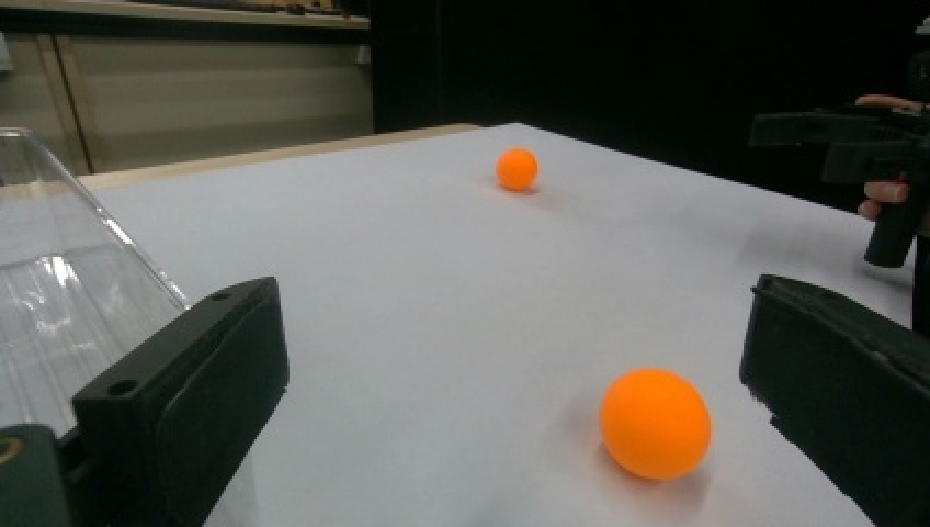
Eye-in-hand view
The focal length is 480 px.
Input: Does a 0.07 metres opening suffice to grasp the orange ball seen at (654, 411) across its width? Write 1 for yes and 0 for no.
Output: 1
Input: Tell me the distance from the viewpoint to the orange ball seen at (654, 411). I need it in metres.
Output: 0.169 metres
